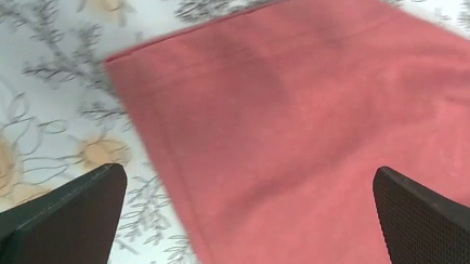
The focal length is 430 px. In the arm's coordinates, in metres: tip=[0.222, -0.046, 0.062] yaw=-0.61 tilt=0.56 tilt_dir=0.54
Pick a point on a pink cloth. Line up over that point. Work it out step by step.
Pink cloth: at (271, 109)
Going straight down, the gripper lands at: (219, 126)
Error right in the picture ≈ 0.025 m
Error up in the picture ≈ 0.006 m
Picture right, in the arm's axes = (cos(yaw), sin(yaw)) = (cos(-0.61), sin(-0.61)) = (0.820, -0.573)
Picture up, in the arm's axes = (-sin(yaw), cos(yaw)) = (0.573, 0.820)
Move = error right × picture right + error up × picture up = 0.025 × (0.820, -0.573) + 0.006 × (0.573, 0.820) = (0.024, -0.009) m
Goal = tip + move = (0.222, -0.046) + (0.024, -0.009) = (0.246, -0.055) m
Length of the move = √(0.024² + (-0.009)²) = 0.026 m
Lined up before moving (within 0.02 m)? 0.026 ≥ 0.02, so no
